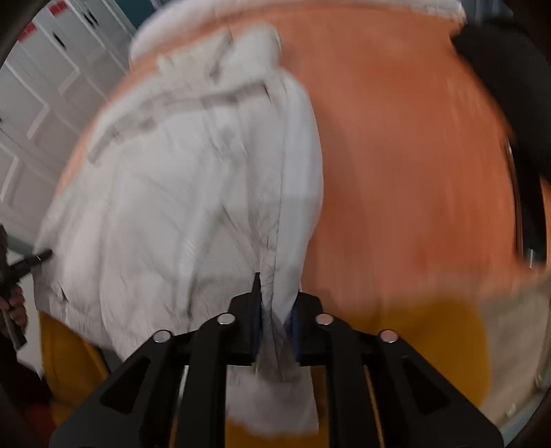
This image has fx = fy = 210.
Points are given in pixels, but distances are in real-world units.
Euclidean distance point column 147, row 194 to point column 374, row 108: 27.0 centimeters
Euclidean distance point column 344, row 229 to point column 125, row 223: 21.9 centimeters
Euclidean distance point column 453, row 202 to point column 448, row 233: 3.3 centimeters
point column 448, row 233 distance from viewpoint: 13.6 centimeters
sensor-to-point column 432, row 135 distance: 16.9 centimeters
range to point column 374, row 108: 20.0 centimeters
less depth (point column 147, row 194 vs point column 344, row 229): point column 344, row 229
